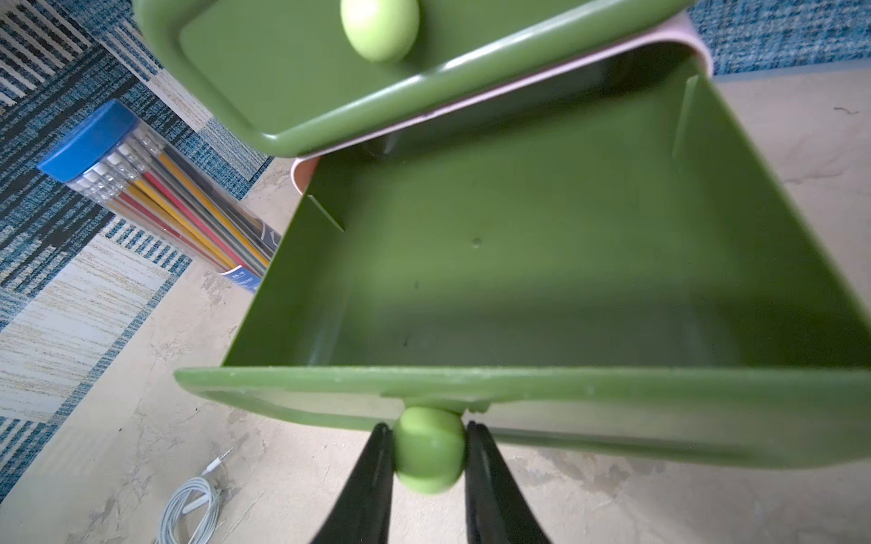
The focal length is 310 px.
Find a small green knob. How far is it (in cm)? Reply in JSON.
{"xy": [379, 23], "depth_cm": 9.3}
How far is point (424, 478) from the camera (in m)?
0.084
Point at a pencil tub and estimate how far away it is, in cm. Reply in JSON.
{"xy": [113, 159], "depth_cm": 21.6}
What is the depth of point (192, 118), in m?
0.536
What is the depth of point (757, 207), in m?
0.089
